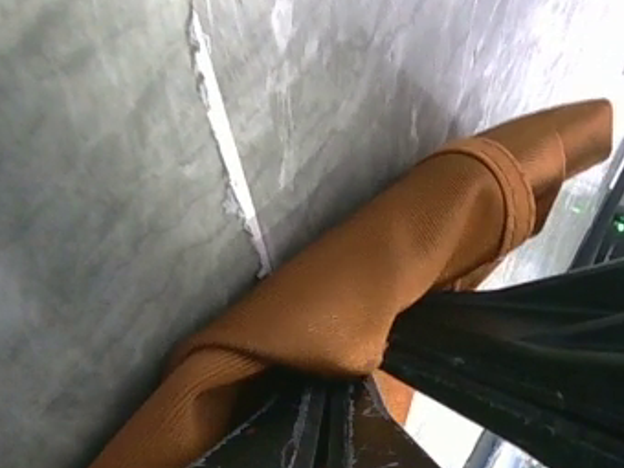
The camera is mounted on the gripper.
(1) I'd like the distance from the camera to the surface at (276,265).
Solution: 13.0 centimeters
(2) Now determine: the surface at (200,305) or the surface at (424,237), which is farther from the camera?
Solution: The surface at (424,237)
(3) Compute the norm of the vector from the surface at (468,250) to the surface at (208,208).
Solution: 6.0 centimeters
